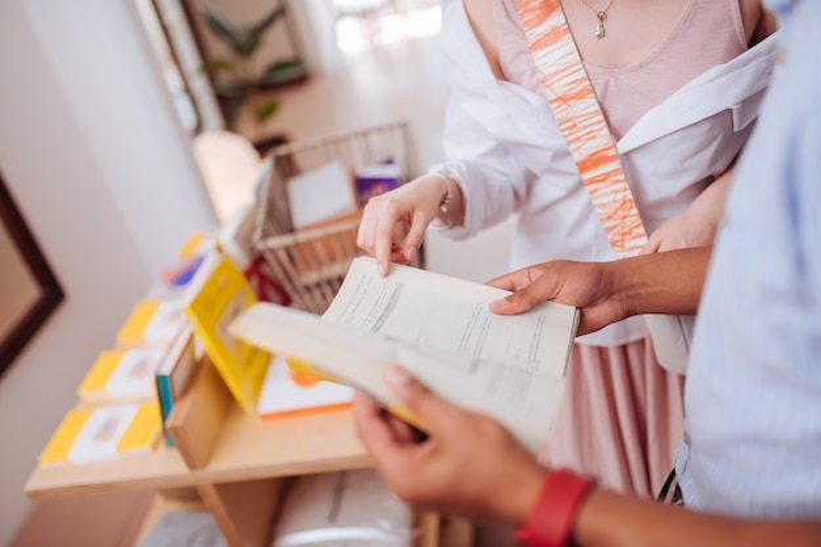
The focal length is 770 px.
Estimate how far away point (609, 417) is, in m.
0.918
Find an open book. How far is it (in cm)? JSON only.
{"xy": [429, 344], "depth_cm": 65.8}
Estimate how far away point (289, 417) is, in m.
1.034
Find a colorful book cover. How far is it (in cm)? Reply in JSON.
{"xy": [215, 320], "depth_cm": 98.3}
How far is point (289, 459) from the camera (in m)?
0.971
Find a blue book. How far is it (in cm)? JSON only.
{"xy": [176, 374], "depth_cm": 95.5}
